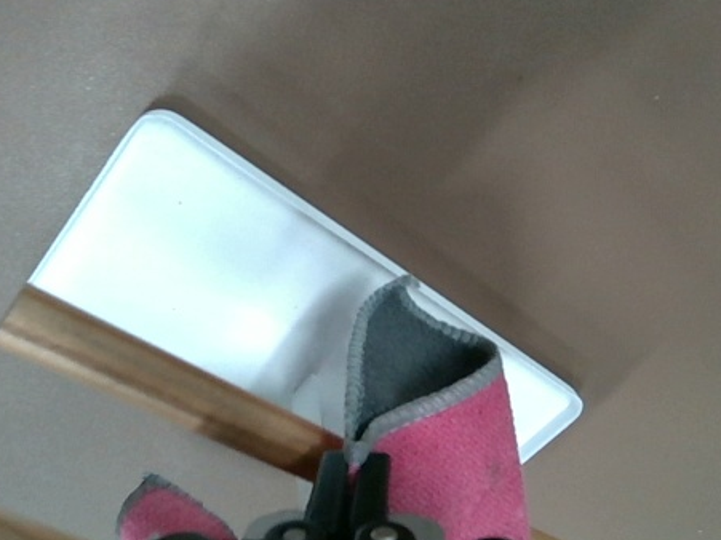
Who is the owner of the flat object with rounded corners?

The photo cannot show that.

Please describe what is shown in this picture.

A gripper holds a pink cloth with grey edging above a white rectangular tray-like object, with a wooden bar lying across it, on a brownish-grey surface.

quick q: the cloth at 461,446 farther from cam than the small white tray at 195,245? Yes or no?

no

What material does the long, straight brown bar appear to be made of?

It appears to be wood.

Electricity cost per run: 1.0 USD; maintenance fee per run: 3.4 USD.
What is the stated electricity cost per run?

The stated electricity cost per run is 1.0 USD.

